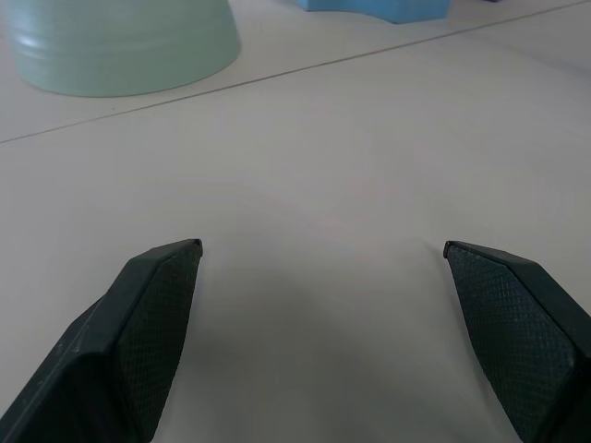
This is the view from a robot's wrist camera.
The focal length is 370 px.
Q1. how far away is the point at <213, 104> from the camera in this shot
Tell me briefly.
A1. From the lens, the point at <213, 104> is about 19.2 centimetres away.

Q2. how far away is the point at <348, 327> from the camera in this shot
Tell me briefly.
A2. From the lens, the point at <348, 327> is about 9.7 centimetres away.

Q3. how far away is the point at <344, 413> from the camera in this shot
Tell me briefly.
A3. From the lens, the point at <344, 413> is about 8.2 centimetres away.

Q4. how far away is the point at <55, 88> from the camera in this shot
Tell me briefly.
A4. From the lens, the point at <55, 88> is about 19.7 centimetres away.

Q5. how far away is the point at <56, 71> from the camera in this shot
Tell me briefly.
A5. From the lens, the point at <56, 71> is about 19.0 centimetres away.

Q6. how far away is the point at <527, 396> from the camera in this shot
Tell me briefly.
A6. From the lens, the point at <527, 396> is about 6.6 centimetres away.

